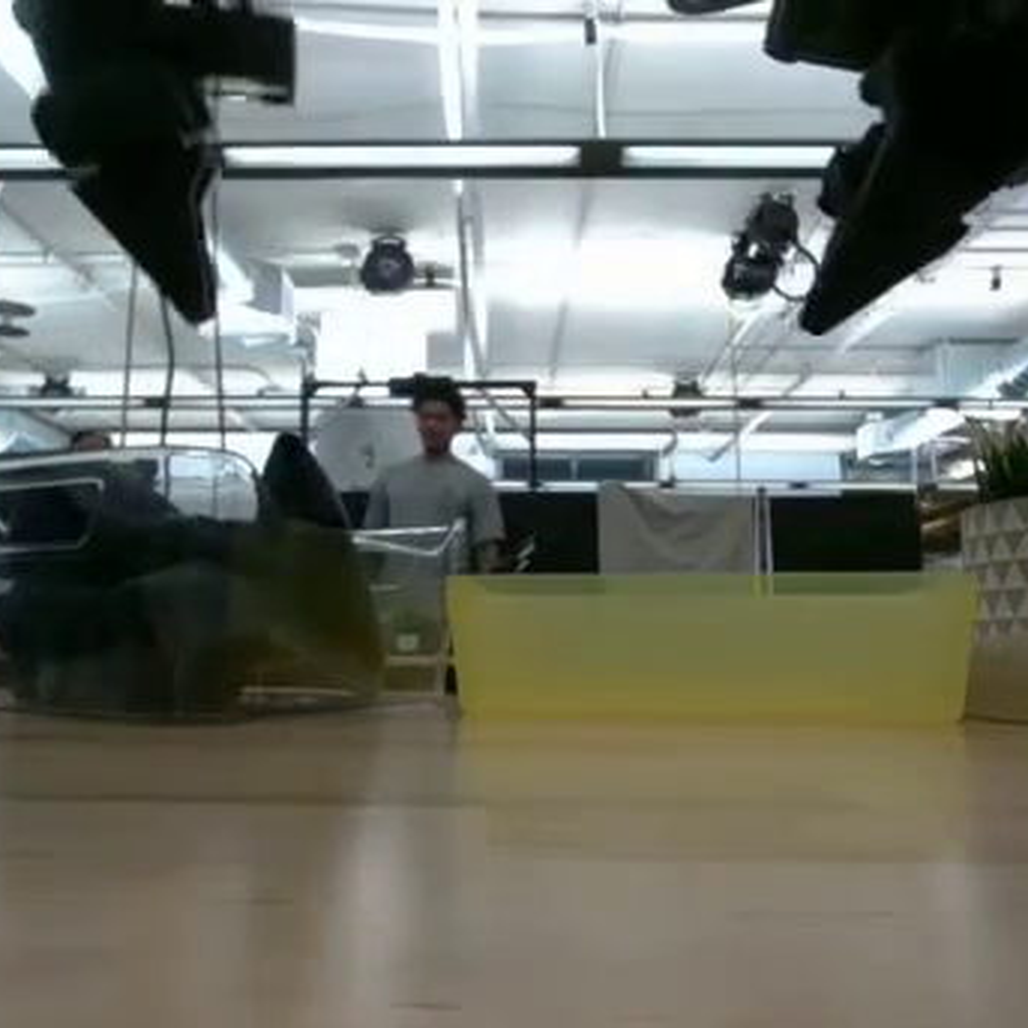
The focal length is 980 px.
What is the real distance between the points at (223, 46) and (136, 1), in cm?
3.9
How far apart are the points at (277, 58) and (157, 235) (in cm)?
9.4
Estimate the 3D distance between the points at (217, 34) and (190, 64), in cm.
1.7
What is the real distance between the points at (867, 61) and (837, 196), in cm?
4.9
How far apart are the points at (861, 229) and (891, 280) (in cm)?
5.4
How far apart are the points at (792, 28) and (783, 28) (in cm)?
0.3
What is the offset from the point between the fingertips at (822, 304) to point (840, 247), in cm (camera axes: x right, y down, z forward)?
-0.2, -1.3, -2.4
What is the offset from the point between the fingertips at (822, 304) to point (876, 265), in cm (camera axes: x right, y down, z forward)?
0.9, -0.7, -2.6
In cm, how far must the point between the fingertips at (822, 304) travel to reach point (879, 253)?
3.0
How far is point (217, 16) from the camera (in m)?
0.421
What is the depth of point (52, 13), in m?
0.406
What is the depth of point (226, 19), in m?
0.422
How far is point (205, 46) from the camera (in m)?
0.420
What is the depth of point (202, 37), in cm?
42.0
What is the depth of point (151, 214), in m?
0.423
